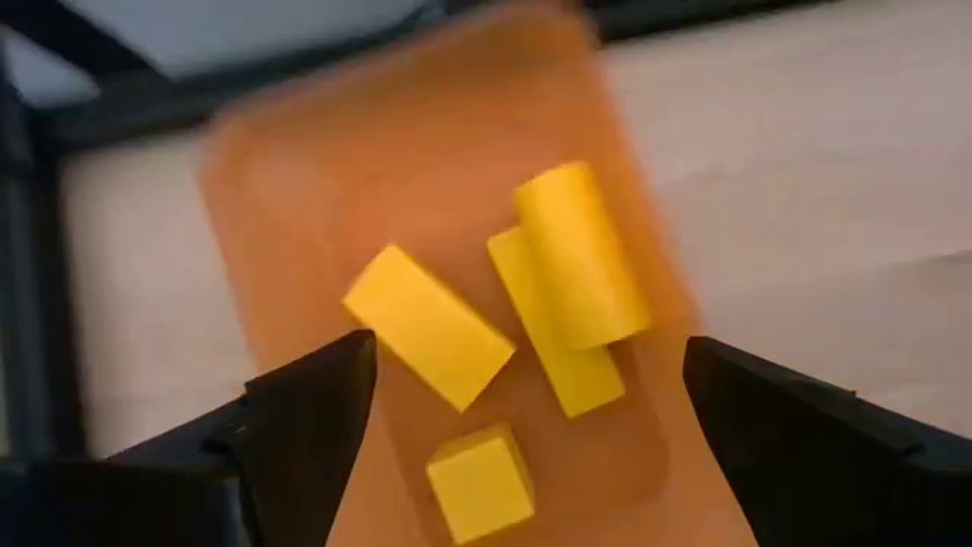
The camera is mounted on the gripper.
To point right at the orange tray at [383, 154], I need to shift 2.2 inches to the left and 1.3 inches up.
In camera coordinates, the small yellow rectangular block at [477, 471] has a depth of 6.5 inches.
To be level with the orange tray at [383, 154], the gripper must still advance 4.7 inches.
From the fingertips, the distance to the short yellow block at [596, 295] comes to 1.9 inches.
From the hand's current position, the small yellow rectangular block at [477, 471] is to the left.
